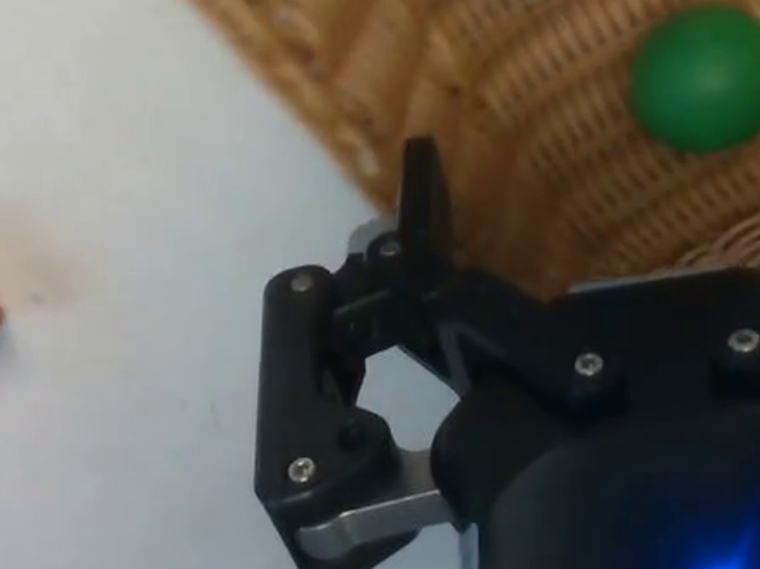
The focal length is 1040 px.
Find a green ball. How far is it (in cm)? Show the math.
Location: (711, 67)
Edge pixels: (709, 5), (709, 151)
Size in the image = 151 - 5 = 146 px
Real size ≈ 4.1 cm
Depth = focal length · real size / size in the image = 1040 · 4.1 / 146 = 29.2 cm
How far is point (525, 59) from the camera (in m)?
0.324
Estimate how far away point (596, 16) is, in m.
0.314
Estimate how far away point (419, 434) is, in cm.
43.7
